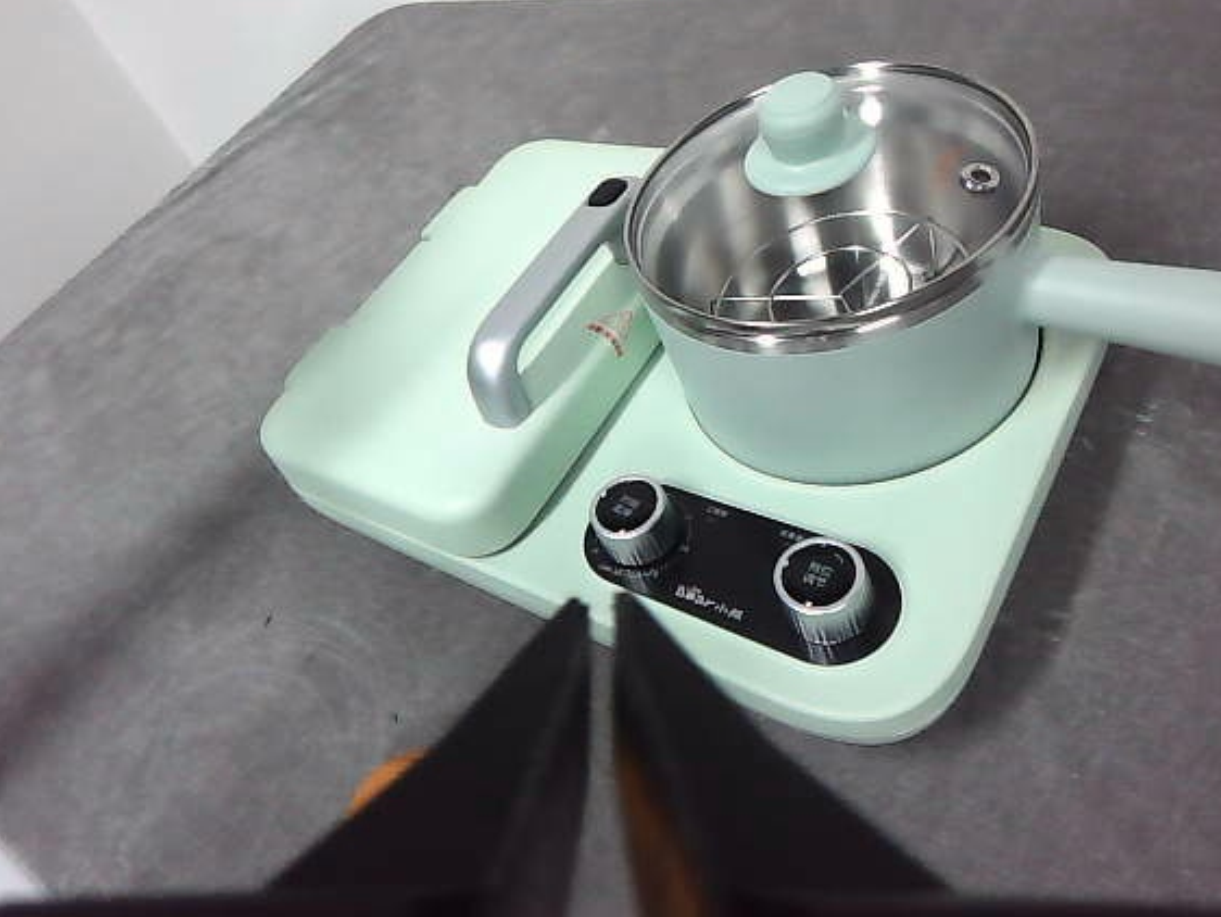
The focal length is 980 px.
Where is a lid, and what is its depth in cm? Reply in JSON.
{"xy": [844, 201], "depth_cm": 36.6}
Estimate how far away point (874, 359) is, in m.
0.343
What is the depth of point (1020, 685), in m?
0.374
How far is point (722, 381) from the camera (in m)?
0.376
